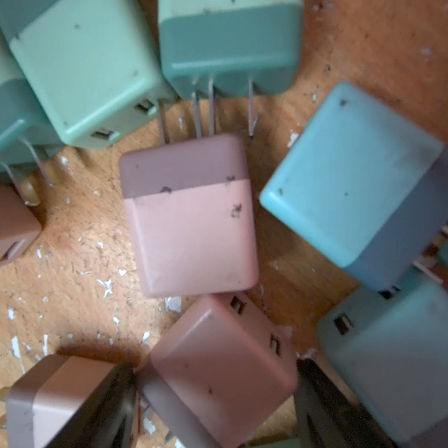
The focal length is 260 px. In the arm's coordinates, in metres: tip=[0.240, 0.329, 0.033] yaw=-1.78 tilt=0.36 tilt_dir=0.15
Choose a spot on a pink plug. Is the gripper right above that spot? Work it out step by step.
Pink plug: pixel (221, 373)
Going straight down, the gripper lands at: (215, 374)
Gap right in the picture ≈ 0.003 m
Gap up in the picture ≈ 0.008 m
Picture right, in the arm's axes = (cos(yaw), sin(yaw)) = (cos(-1.78), sin(-1.78)) = (-0.208, -0.978)
Picture up, in the arm's axes = (-sin(yaw), cos(yaw)) = (0.978, -0.208)
Move = gap right × picture right + gap up × picture up = 0.003 × (-0.208, -0.978) + 0.008 × (0.978, -0.208) = (0.007, -0.005) m
Target = tip + move = (0.240, 0.329) + (0.007, -0.005) = (0.247, 0.324) m
Distance to move = √(0.007² + (-0.005)²) = 0.009 m
Lined up (within 0.02 m)? 0.009 < 0.02, so yes
